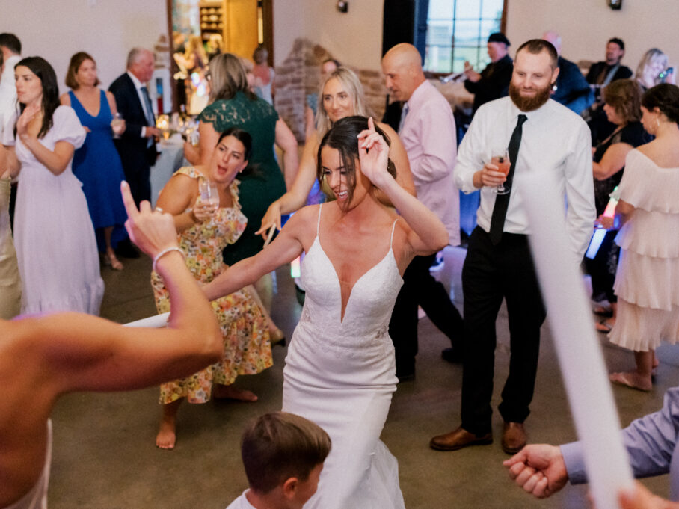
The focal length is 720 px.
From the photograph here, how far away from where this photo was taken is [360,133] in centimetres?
220

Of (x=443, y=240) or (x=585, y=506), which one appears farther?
(x=585, y=506)

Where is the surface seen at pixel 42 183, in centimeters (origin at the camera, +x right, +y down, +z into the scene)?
(-166, -40, 399)

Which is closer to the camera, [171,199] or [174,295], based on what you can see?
[174,295]

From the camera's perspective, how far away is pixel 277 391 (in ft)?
12.1

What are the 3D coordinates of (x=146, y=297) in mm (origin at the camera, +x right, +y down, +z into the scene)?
(-1342, 301, 4961)

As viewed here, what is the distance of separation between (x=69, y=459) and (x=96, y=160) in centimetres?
298

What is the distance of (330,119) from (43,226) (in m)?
1.75

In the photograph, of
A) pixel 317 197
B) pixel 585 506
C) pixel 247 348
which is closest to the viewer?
pixel 585 506

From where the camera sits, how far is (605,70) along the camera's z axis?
6717mm

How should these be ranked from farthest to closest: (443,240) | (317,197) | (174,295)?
1. (317,197)
2. (443,240)
3. (174,295)

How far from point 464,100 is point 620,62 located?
1.95 metres

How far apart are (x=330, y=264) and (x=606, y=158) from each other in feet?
8.28

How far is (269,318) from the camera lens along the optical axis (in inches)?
171

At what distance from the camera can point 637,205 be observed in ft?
11.9

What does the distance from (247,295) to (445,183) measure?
3.81ft

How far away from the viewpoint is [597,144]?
18.5 feet

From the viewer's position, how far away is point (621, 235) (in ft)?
12.5

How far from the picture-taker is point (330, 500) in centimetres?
209

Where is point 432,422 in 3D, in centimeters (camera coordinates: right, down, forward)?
(44, 79, 339)

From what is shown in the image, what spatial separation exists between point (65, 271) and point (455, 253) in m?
3.22

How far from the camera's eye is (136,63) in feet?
19.2

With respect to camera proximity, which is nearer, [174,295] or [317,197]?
[174,295]
